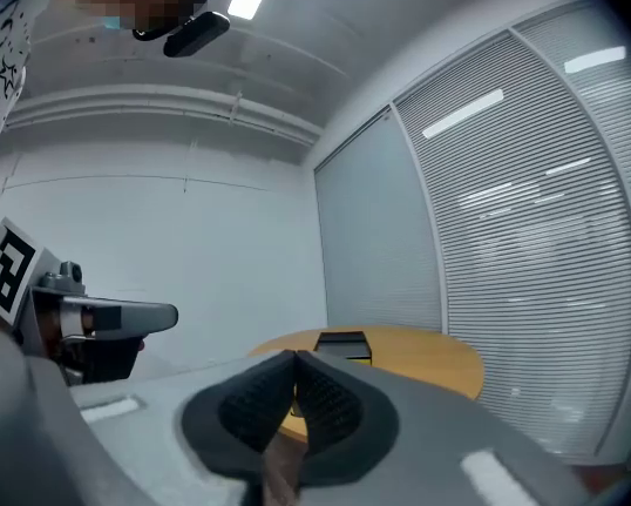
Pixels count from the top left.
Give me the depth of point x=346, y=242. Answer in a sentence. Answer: Its depth is about 4.8 ft.
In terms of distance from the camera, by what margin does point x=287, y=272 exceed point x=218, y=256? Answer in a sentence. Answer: It's 0.9 ft deeper.
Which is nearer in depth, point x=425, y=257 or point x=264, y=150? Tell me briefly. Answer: Point x=425, y=257, it seems.
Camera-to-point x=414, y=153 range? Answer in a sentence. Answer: It's about 3.1 ft away.
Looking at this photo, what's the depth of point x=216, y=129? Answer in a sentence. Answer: It's roughly 5.1 ft from the lens.
